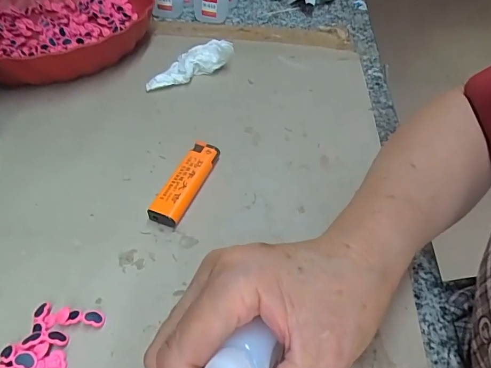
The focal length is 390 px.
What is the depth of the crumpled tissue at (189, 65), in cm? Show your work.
Opposite edges: (146, 84), (233, 48)
Physical size ≈ 9.8 cm
Size in the image = √((233 - 146)² + (84 - 48)²) = 94 px
Depth = focal length × physical size / size in the image = 390 × 9.8 / 94 = 40.7 cm
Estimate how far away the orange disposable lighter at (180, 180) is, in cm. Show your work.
Opposite edges: (210, 145), (158, 223)
Physical size ≈ 7.4 cm
Size in the image = √((210 - 158)² + (223 - 145)²) = 94 px
Depth = focal length × physical size / size in the image = 390 × 7.4 / 94 = 30.7 cm
